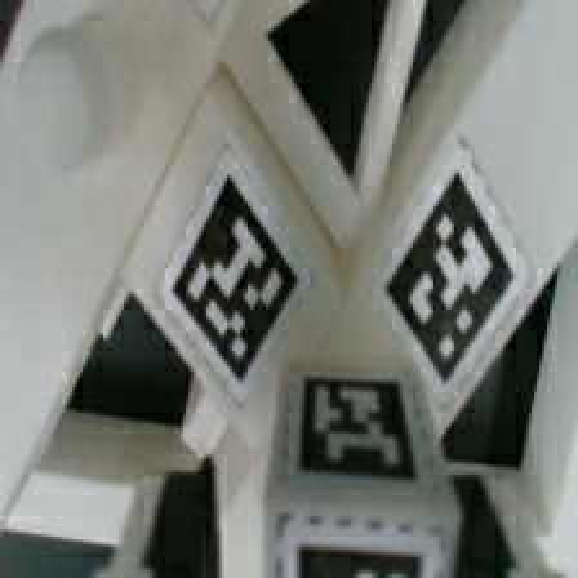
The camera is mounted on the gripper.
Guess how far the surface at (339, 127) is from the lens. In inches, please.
~7.1 inches.
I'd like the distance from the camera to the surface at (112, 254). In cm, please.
~9.7 centimeters.
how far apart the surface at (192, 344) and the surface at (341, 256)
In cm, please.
~3.8 centimeters.
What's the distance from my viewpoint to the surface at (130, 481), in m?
~0.192 meters.
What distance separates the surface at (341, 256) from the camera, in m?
~0.099 meters.
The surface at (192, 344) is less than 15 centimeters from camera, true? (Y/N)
Y.
